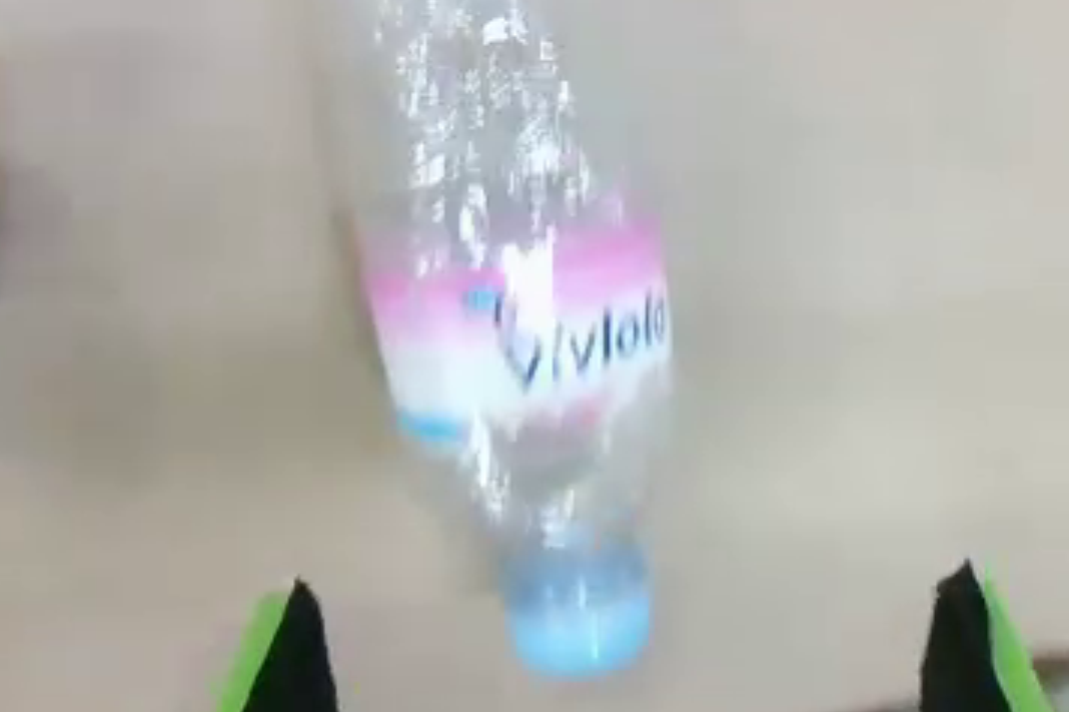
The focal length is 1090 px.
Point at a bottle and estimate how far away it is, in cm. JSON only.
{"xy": [508, 250], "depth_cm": 18.9}
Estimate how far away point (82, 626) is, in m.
0.229
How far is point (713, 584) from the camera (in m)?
0.273
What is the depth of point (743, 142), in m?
0.247
